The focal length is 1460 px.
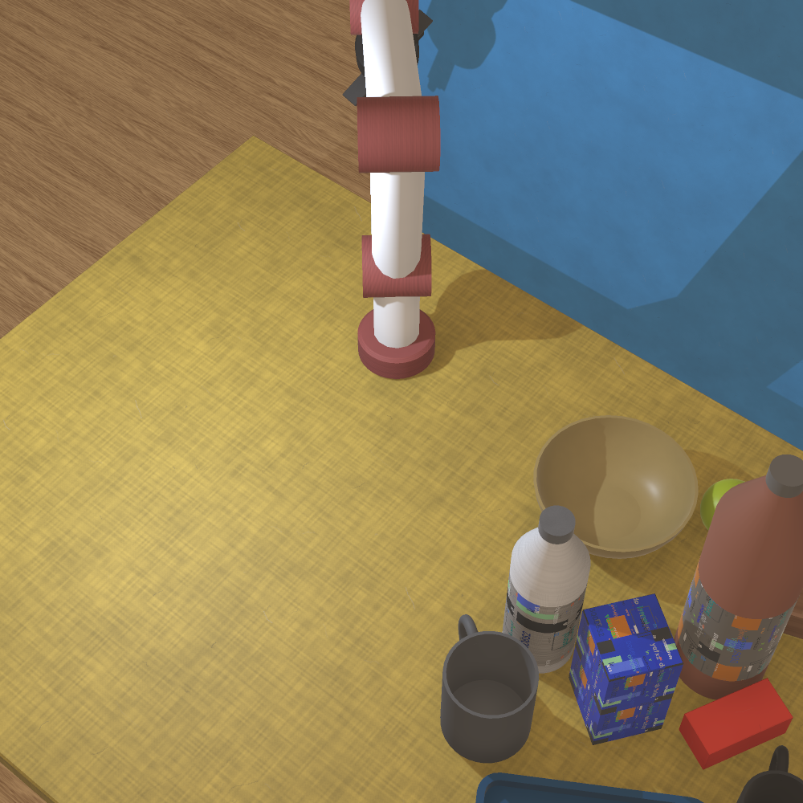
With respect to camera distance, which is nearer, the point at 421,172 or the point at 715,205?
the point at 421,172

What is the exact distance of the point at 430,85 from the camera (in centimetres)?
190.0

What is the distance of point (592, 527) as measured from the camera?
1.45 metres

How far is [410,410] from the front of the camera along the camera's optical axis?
1541mm

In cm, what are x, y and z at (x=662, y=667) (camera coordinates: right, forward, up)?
(21.8, 121.7, -22.2)

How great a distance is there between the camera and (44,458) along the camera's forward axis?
59.15 inches

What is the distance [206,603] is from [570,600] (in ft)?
1.19

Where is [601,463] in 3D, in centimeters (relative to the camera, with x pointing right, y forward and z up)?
(20.4, 148.4, -6.3)

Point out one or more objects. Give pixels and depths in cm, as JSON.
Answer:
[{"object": "bottle", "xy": [548, 589], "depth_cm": 123.8}]

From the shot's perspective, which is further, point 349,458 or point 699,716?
point 349,458

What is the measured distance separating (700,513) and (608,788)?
0.986ft

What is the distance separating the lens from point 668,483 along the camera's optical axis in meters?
1.46

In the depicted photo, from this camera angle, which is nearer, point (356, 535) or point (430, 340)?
point (356, 535)

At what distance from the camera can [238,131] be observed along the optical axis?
2.69 m

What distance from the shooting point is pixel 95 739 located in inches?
51.84

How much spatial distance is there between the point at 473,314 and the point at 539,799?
0.56 metres

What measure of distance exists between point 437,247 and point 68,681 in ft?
2.13

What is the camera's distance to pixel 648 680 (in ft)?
4.04
